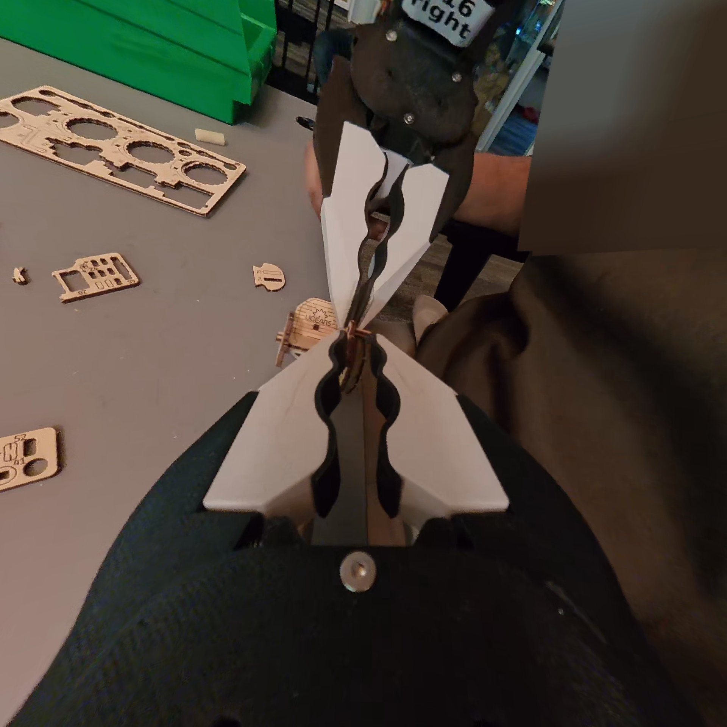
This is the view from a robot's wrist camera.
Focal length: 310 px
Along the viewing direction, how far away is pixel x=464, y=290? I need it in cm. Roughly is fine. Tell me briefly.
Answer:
The estimated depth of pixel x=464, y=290 from the camera is 45 centimetres.
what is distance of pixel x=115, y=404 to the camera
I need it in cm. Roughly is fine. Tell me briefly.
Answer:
The estimated depth of pixel x=115, y=404 from the camera is 15 centimetres.
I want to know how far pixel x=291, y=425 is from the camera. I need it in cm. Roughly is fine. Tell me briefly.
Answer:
The range from the camera to pixel x=291, y=425 is 8 centimetres.
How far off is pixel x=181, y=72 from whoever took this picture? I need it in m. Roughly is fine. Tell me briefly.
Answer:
Pixel x=181, y=72 appears at a camera distance of 0.29 metres.
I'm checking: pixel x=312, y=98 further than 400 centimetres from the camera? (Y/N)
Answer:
N
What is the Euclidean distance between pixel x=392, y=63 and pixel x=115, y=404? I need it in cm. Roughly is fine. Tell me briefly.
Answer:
Measured in 3D, the distance from pixel x=392, y=63 to pixel x=115, y=404 is 22 centimetres.
